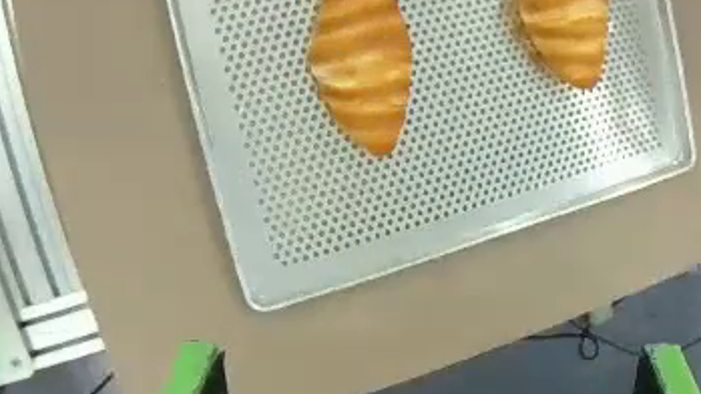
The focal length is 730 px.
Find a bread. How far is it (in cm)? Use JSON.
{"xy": [358, 53], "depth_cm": 48.7}
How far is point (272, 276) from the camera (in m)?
0.520
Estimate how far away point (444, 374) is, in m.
1.584
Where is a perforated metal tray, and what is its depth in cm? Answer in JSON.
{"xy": [505, 149], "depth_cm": 57.8}
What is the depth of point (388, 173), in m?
0.547
